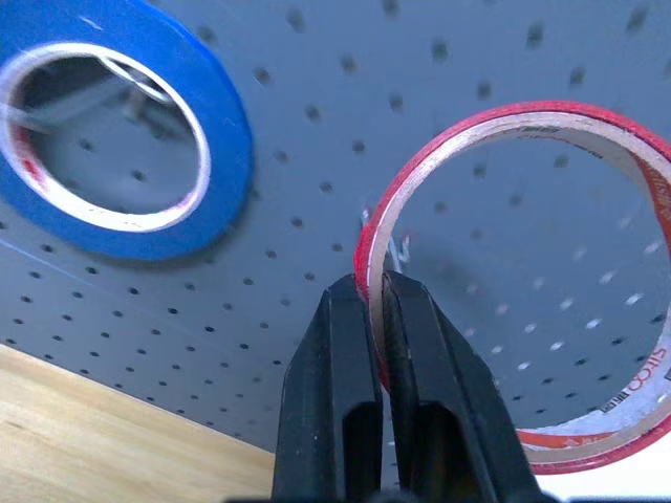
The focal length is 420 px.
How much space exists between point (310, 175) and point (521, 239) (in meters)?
0.100

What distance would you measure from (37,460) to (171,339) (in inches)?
4.25

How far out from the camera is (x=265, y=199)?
0.183 meters

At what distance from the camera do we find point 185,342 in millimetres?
256

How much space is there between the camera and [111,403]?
29.0cm

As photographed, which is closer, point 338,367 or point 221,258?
point 338,367

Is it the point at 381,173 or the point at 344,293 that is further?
the point at 381,173

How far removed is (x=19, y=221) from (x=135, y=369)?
12.6cm

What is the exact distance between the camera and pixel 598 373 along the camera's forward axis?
24.7 centimetres

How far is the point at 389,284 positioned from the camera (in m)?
0.085

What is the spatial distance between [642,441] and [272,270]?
0.159 metres

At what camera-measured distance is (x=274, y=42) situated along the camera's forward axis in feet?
0.473

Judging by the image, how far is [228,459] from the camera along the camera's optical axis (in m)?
0.317

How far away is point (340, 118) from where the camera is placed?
15.9cm

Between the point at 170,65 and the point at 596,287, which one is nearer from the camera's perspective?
the point at 170,65

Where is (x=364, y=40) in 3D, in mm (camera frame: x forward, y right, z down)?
(143, 12, -73)

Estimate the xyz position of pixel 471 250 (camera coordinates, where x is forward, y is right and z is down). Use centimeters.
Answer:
(19.1, 6.6, 0.0)

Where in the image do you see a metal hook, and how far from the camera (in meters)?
(405,253), 0.195 meters
